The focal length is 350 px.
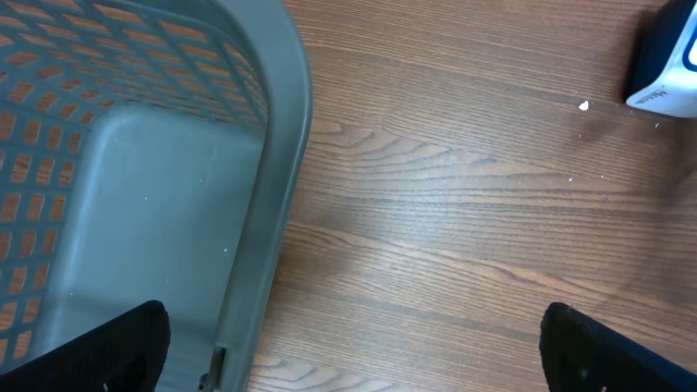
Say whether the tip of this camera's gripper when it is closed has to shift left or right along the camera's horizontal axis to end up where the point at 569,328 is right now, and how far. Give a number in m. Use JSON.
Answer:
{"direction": "right", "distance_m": 0.050}

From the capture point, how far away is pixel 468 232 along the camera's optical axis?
1.362 ft

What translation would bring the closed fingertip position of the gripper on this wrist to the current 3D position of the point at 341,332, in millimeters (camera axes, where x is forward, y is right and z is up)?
(320, -9, -125)

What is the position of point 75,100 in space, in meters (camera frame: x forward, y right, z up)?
(0.355, -0.278, 0.098)

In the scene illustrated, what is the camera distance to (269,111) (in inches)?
5.23

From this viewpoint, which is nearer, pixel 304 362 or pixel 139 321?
pixel 139 321

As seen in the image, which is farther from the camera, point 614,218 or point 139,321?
point 614,218

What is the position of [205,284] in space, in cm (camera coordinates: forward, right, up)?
(41.2, -16.9, -10.2)

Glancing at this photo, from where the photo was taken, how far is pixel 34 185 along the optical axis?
1.109ft

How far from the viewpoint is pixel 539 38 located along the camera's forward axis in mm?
418

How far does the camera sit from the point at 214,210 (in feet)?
1.354

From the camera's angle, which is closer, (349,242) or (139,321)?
(139,321)

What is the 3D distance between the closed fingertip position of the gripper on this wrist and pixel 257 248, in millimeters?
51

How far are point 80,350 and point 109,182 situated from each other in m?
0.419

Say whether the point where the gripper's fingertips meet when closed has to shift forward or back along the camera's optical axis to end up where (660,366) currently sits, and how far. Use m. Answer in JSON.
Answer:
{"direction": "back", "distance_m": 0.033}

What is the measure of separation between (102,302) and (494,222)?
1.543ft

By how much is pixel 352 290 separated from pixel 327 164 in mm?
150

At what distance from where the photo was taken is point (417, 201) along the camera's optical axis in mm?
416

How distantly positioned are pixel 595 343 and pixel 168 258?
0.433 m

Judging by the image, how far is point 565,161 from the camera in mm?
416

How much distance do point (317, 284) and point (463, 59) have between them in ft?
1.042

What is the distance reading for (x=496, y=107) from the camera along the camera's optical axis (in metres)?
0.417

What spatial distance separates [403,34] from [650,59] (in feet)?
0.897

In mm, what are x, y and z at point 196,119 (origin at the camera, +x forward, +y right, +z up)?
(407, -177, 90)

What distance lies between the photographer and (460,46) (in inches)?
16.47
